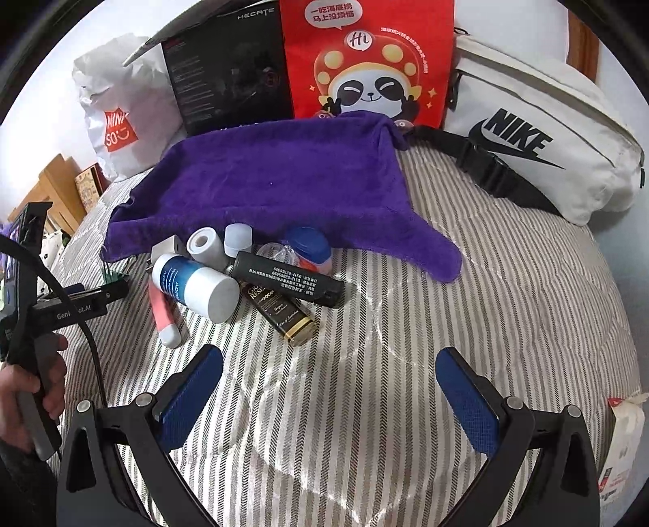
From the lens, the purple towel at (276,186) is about 260 mm away.
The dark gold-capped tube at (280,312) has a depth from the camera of 168 mm.
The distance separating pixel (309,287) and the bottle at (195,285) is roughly 80 mm.
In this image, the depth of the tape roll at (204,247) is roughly 181 mm.
